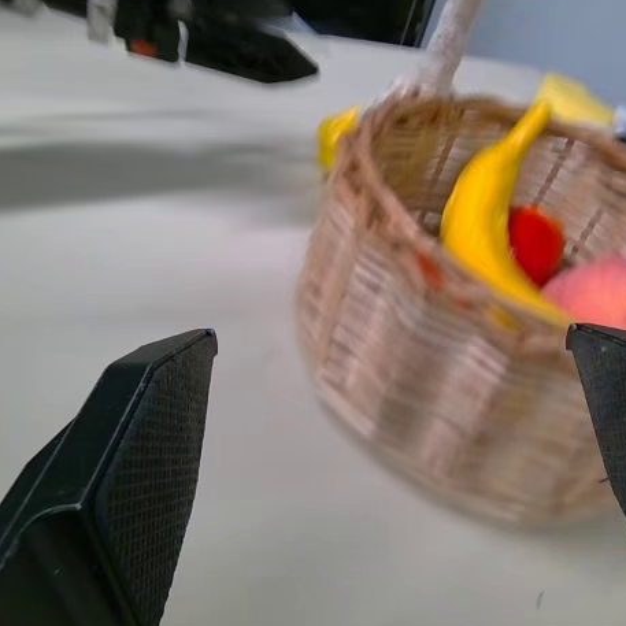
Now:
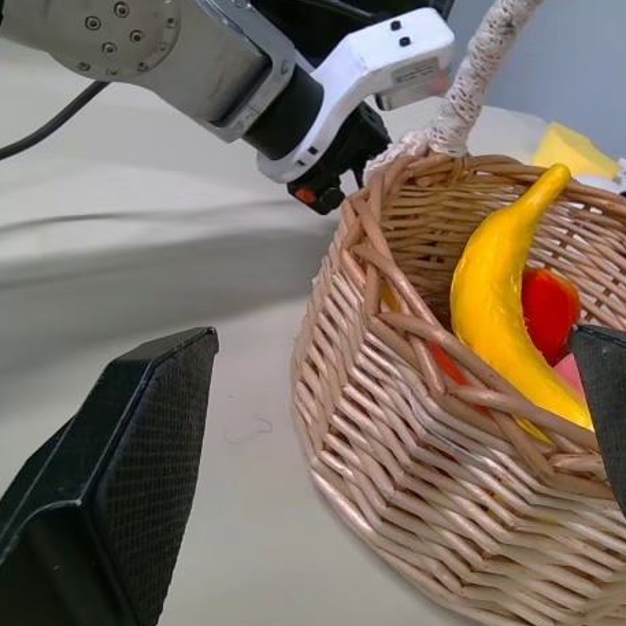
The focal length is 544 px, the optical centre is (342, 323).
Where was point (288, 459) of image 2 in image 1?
[297, 374]
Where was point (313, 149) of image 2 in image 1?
moved
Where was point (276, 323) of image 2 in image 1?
[282, 261]
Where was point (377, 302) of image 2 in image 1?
[369, 217]
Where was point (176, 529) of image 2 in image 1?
on the gripper
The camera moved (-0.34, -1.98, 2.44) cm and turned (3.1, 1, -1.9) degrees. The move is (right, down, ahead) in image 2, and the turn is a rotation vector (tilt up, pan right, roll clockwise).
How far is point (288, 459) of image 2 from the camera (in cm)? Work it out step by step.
Match in image 1: (297, 374)
Lens distortion: small
Corrected for the turn = (297, 374) rotated by (-3.1, -1, 1.9) degrees = (285, 402)
Shift in y = 402 − 459 = -57 px
Pixels from centre = 402 − 323 = 79 px
Depth = (focal length × move down − pixels from centre × move ahead) / shift = (544 × (-1.98) − 79 × 2.44) / (-57) = (-1077.12 − 192.76) / (-57) = -1269.88 / (-57) = 22.3 cm
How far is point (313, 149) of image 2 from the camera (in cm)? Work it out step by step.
Match in image 1: it moved, so can't triangulate
Depth ≈ 27.4 cm
